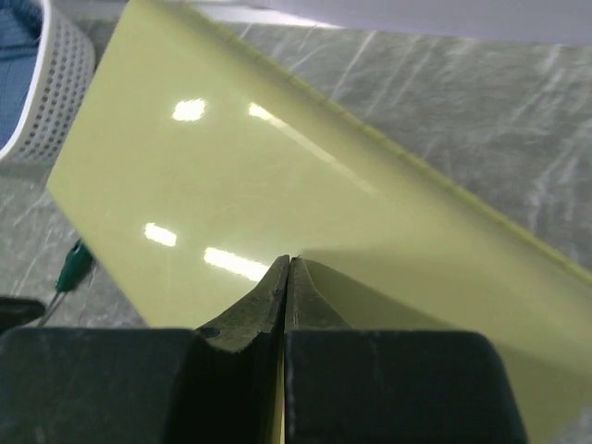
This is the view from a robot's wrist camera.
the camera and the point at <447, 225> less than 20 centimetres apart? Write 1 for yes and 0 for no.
1
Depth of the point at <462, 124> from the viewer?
32.0 centimetres
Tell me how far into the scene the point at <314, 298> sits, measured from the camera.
9.7 centimetres
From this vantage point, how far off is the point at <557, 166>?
28.8 centimetres
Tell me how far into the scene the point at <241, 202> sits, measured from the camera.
16.6 centimetres
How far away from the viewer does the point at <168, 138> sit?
18.6 centimetres
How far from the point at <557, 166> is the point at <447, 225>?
22.5 centimetres
